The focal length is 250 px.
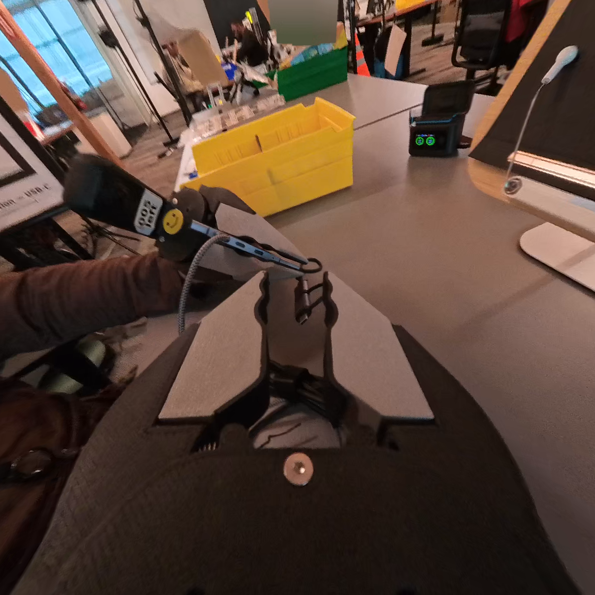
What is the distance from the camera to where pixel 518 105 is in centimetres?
20.7

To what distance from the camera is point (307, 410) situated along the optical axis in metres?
0.216

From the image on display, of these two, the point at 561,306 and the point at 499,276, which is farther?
the point at 499,276

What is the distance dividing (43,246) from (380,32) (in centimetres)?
447.2

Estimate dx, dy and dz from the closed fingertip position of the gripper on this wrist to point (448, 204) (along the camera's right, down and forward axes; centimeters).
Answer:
(21.1, -11.5, 19.5)

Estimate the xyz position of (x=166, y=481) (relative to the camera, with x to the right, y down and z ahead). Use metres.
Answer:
(-0.025, 0.035, 0.048)

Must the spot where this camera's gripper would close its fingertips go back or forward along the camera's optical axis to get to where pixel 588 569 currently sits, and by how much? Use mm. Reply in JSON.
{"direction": "back", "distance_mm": 23}

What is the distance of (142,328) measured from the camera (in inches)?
59.47

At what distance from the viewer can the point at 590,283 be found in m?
0.221

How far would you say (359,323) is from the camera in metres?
0.095

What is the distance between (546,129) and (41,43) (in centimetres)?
777.9

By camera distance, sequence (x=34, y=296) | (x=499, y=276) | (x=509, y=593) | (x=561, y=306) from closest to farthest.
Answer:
(x=509, y=593), (x=561, y=306), (x=499, y=276), (x=34, y=296)

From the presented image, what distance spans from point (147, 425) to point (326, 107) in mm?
560

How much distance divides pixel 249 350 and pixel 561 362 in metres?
0.246

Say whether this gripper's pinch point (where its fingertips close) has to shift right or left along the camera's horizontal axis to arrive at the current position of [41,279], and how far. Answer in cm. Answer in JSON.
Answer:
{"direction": "left", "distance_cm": 35.9}

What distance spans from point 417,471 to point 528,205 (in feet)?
0.748

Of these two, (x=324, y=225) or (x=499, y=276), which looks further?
(x=324, y=225)

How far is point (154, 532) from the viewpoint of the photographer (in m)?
0.042

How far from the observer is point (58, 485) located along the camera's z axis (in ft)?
0.930

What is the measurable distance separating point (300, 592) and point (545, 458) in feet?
0.688

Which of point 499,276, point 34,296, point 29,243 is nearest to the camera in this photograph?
point 499,276

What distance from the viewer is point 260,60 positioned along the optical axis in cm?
333.6

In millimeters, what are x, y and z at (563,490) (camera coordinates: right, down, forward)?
(159, 115, 149)

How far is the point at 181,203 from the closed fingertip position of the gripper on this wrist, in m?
0.170

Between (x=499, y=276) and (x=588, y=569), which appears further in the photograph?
(x=499, y=276)

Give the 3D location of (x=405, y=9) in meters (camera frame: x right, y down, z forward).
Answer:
(1.271, -3.397, 2.947)

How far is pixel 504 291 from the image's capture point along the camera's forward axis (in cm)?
24.2
